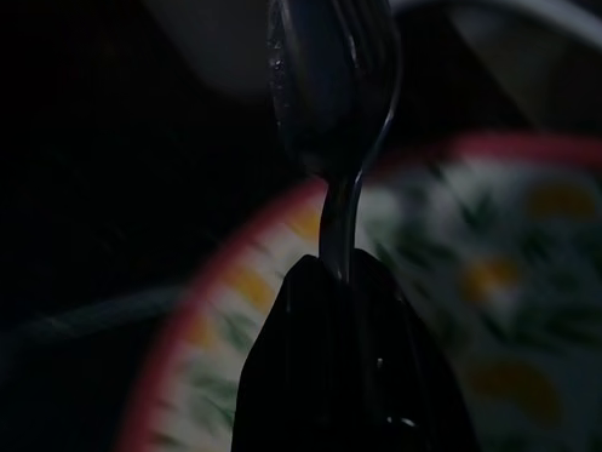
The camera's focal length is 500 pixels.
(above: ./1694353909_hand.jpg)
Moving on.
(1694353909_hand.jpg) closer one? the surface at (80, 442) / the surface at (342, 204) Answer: surface at (342, 204)
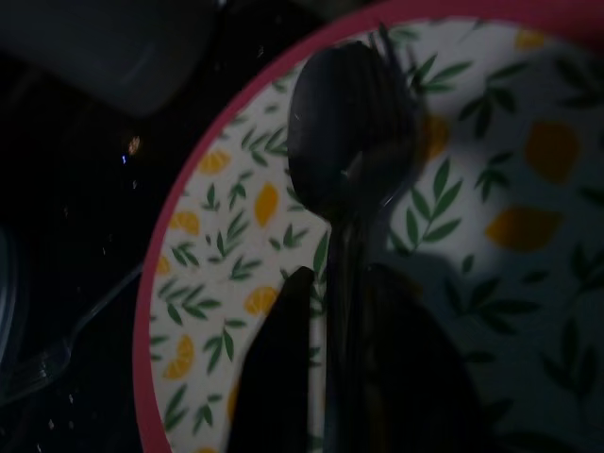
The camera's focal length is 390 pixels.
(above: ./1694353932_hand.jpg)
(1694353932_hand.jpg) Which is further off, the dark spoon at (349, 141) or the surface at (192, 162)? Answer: surface at (192, 162)
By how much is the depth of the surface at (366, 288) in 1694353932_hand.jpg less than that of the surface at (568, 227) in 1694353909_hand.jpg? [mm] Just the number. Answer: 63
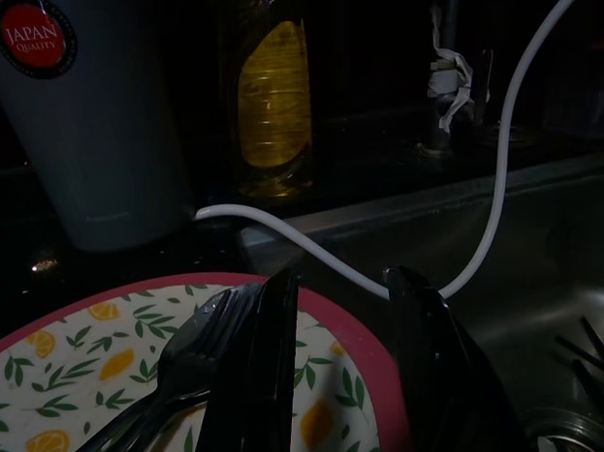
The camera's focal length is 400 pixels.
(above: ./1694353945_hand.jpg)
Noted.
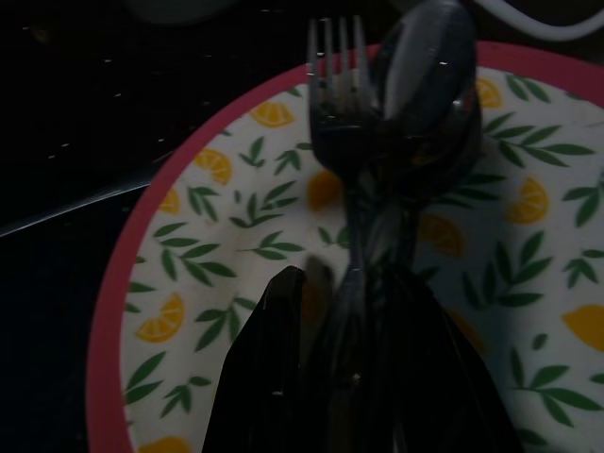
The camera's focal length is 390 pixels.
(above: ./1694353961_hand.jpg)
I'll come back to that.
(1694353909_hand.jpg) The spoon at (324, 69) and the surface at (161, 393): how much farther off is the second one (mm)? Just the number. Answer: 60
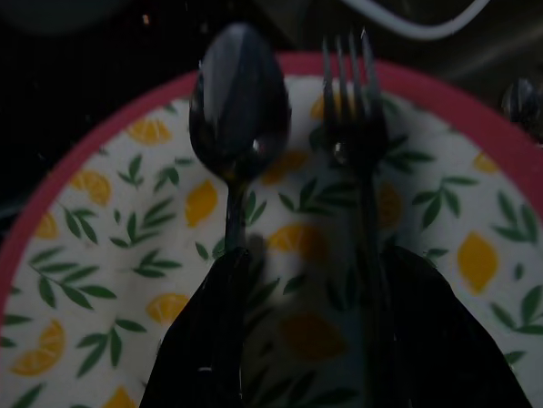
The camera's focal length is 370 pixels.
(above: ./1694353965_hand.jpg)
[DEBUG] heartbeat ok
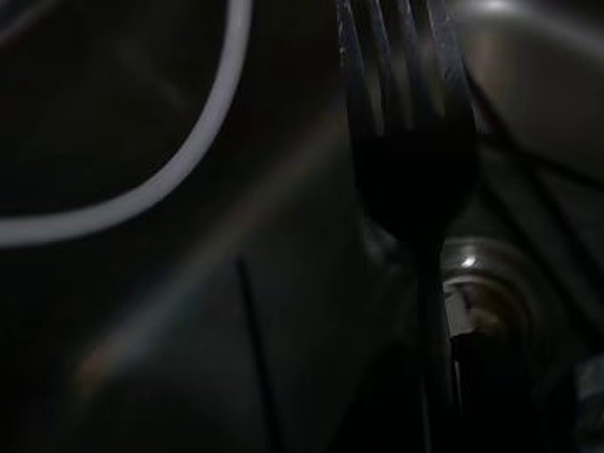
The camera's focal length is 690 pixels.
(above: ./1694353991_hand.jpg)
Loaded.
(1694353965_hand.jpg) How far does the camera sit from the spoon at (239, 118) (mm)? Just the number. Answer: 154
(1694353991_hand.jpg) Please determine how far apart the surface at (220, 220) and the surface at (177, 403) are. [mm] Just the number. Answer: 109
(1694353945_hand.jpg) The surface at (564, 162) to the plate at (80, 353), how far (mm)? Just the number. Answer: 535
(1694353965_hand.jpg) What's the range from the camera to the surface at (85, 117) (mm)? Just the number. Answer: 198
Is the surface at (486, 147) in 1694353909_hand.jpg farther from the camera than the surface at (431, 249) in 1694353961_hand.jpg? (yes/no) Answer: yes
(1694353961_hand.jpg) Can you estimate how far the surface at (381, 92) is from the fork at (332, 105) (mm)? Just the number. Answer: 14
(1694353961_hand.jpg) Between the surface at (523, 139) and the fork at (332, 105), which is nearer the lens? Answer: fork at (332, 105)
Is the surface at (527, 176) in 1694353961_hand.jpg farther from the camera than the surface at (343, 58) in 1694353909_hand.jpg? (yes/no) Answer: yes
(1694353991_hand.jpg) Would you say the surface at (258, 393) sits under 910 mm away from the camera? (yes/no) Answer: yes
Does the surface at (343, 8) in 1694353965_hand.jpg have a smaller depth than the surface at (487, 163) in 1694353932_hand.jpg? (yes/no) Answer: no
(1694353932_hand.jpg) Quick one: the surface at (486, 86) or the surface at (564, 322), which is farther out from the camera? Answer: surface at (486, 86)
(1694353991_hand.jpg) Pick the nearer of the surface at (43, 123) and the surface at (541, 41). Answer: surface at (43, 123)
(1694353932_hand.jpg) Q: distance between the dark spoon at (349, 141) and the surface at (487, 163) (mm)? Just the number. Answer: 48
